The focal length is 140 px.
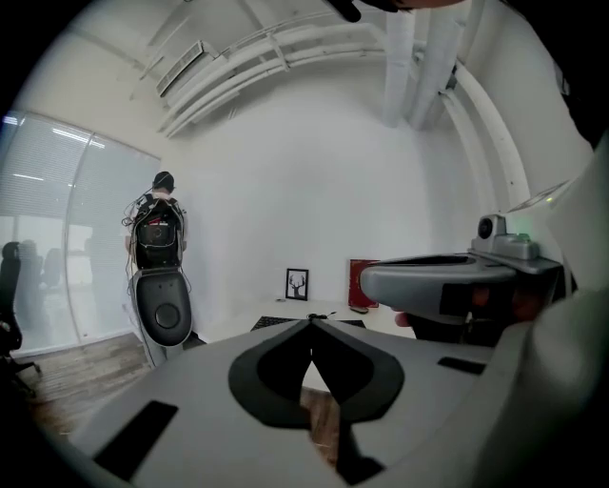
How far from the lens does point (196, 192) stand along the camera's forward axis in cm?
140.7

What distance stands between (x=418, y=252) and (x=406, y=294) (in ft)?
2.90

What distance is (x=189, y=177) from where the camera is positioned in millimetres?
1507

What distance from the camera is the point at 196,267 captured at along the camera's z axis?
130.5 cm

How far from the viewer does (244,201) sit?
3.741ft

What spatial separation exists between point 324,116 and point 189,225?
1.78 m

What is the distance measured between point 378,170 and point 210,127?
233.3 centimetres

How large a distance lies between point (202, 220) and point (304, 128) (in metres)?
1.33

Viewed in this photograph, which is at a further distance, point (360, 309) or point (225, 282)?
point (225, 282)

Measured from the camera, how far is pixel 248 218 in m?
1.11

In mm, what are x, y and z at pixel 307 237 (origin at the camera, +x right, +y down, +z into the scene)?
(15, -56, 942)

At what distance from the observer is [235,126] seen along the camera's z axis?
51.68 inches

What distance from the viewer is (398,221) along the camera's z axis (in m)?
0.77

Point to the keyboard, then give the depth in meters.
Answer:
(272, 320), 0.589 meters

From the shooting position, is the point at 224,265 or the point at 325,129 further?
the point at 224,265

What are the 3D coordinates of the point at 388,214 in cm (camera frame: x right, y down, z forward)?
(50.3, -19.0, 79.0)

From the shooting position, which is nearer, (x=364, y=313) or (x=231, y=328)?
(x=231, y=328)

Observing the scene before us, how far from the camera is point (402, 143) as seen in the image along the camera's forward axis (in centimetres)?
76.7
